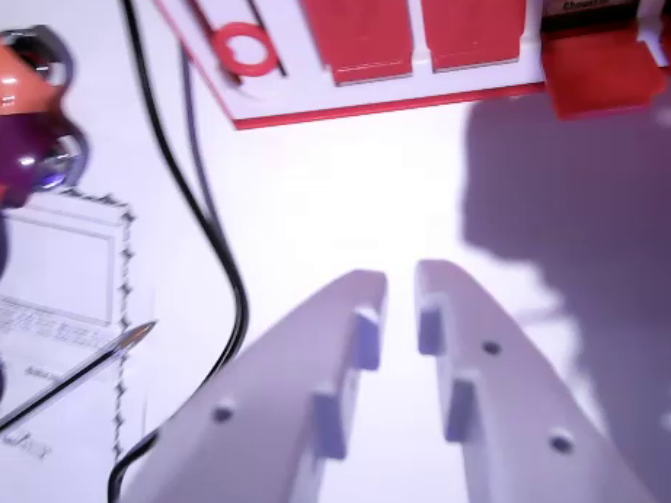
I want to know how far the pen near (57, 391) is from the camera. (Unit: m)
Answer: 0.25 m
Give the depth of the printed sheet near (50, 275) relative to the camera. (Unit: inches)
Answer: 9 in
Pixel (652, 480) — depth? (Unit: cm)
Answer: 19 cm
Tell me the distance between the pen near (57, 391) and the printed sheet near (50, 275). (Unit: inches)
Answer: 2 in
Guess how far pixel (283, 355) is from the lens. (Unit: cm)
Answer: 8 cm
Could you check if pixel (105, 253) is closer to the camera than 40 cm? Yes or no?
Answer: yes
